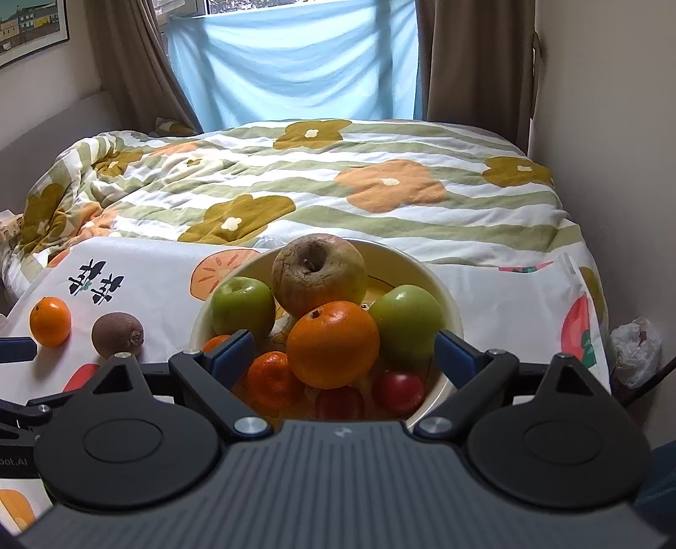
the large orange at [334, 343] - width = 57 millimeters
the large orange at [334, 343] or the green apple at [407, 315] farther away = The green apple
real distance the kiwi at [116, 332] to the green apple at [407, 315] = 248 millimeters
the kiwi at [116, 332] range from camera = 225 millimeters
